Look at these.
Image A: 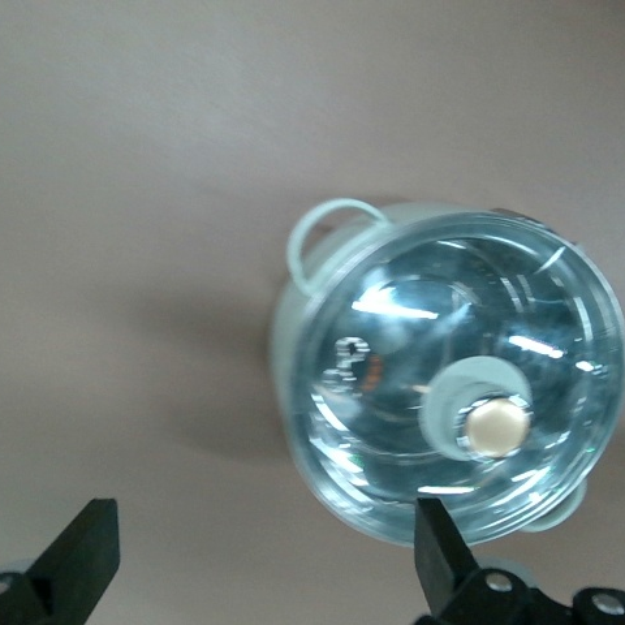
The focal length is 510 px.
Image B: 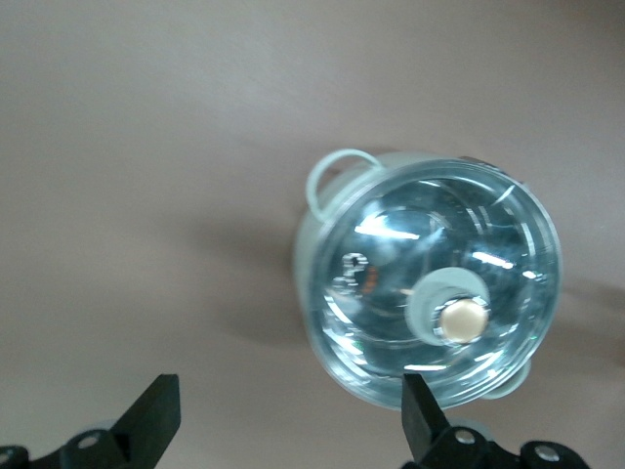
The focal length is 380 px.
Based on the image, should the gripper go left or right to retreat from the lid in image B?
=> left
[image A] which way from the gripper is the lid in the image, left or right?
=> right
